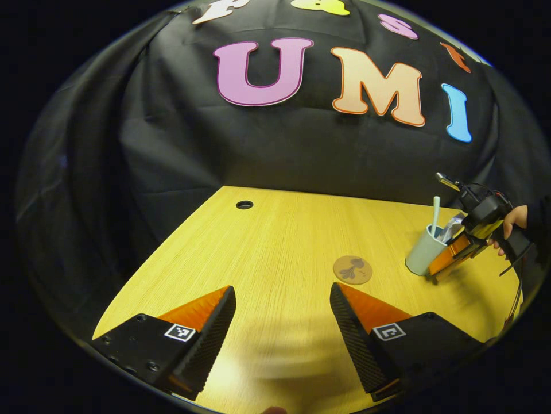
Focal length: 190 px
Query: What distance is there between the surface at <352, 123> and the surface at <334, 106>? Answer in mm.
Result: 82 millimetres
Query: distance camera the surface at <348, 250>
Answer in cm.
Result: 39.7 centimetres
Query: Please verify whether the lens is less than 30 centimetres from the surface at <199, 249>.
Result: No
